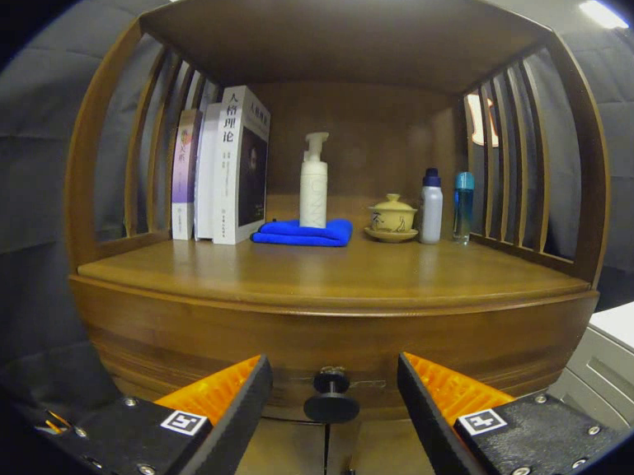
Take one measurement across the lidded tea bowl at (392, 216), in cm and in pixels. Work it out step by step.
Actual size ≈ 6.8 cm
Edge pixels: (370, 218), (414, 218)
Size in pixels = 414 − 370 = 44 px
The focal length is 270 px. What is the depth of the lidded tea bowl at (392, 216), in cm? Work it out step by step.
Distance = focal length × actual size / size in pixels = 270 × 6.8 / 44 = 41.7 cm
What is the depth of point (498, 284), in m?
0.207
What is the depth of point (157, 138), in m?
0.295
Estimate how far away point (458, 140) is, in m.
0.485
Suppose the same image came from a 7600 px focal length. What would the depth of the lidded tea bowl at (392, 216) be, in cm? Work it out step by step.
Distance = focal length × actual size / size in pixels = 7600 × 6.8 / 44 = 1174.5 cm
